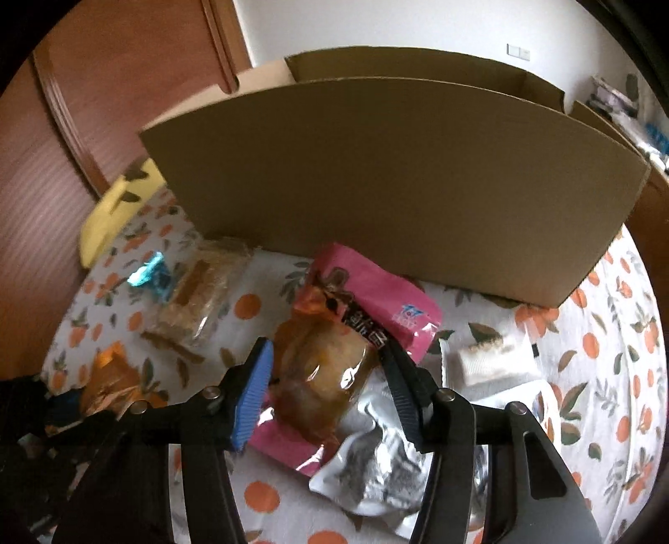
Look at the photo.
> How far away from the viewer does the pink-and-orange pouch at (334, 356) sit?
around 11.0 cm
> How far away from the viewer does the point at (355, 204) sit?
around 12.8 cm
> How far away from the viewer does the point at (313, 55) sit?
around 23.5 cm
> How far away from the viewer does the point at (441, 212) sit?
around 11.1 cm
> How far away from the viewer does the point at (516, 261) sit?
around 11.4 cm
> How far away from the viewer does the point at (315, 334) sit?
around 11.9 cm
